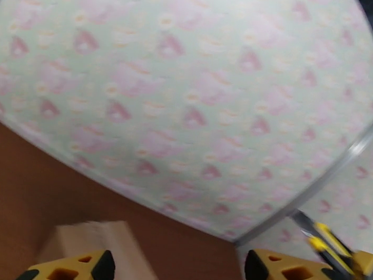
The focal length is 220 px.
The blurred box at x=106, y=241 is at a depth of 297 mm.
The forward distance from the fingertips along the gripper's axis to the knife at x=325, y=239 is 66 mm.
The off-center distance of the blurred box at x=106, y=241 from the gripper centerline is 114 mm left.
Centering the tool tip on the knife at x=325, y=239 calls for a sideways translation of 160 mm right.
